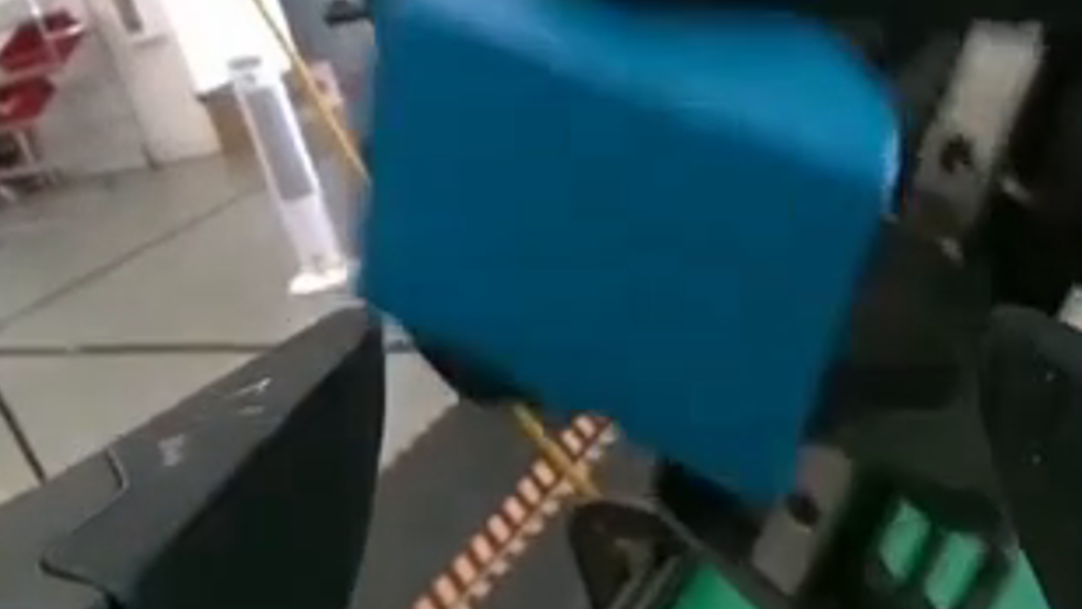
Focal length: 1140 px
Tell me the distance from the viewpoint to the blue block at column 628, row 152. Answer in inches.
3 inches
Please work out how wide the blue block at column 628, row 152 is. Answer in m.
0.04 metres
